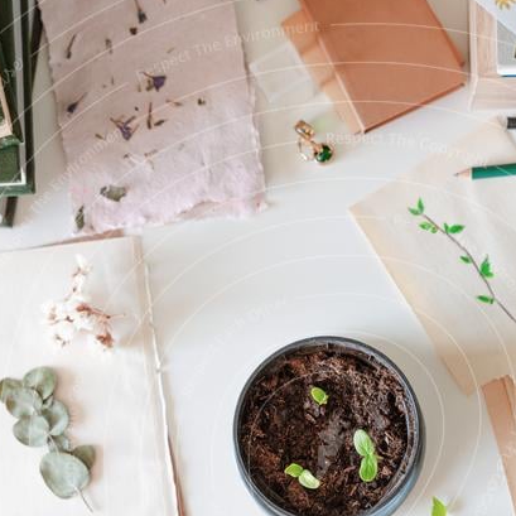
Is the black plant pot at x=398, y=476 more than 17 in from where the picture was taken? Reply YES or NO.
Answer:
YES
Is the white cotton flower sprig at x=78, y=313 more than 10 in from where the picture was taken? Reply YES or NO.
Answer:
YES
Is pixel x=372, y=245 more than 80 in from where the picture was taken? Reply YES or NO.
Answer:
NO
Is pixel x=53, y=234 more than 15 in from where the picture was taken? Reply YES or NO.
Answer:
YES
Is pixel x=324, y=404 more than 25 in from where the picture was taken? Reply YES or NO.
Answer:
YES
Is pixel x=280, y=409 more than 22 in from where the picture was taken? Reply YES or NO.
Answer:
YES
